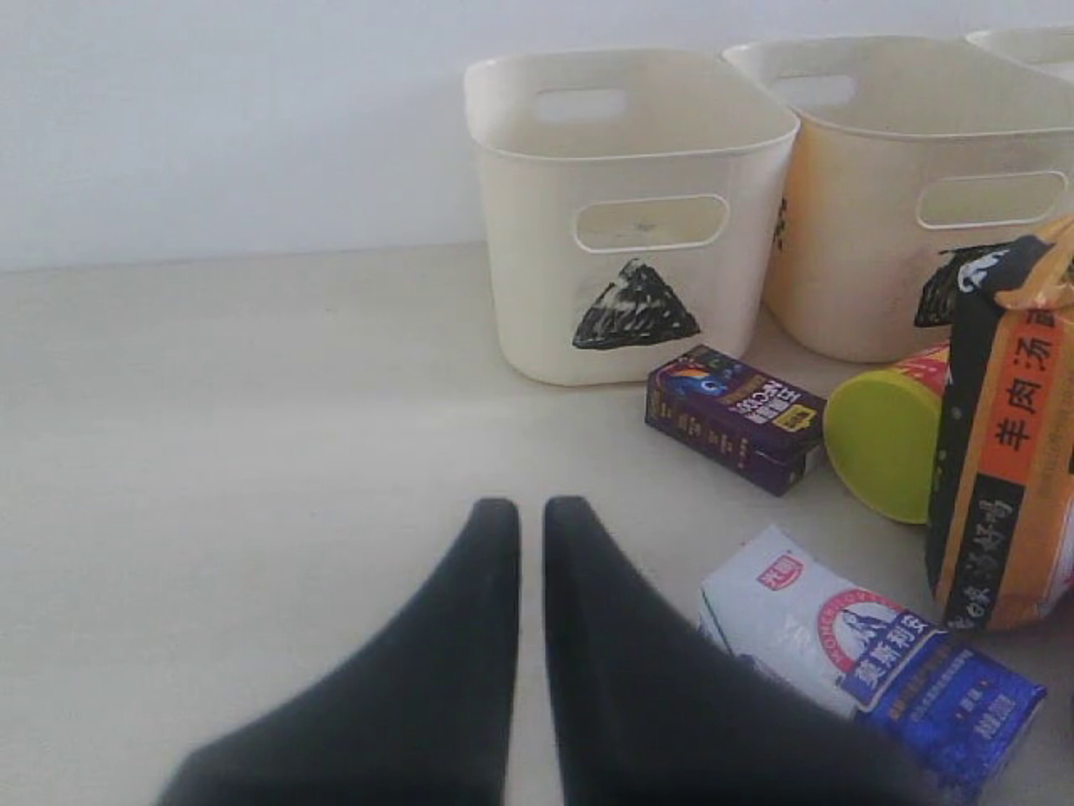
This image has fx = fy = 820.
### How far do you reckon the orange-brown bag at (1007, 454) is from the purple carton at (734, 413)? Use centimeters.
14.4

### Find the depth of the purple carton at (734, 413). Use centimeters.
40.2

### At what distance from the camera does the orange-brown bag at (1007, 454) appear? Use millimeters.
269

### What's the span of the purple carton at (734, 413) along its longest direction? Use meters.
0.093

